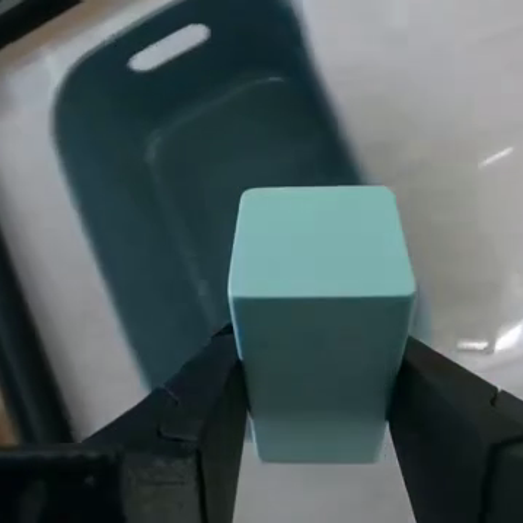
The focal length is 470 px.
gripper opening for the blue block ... 2.9 cm.
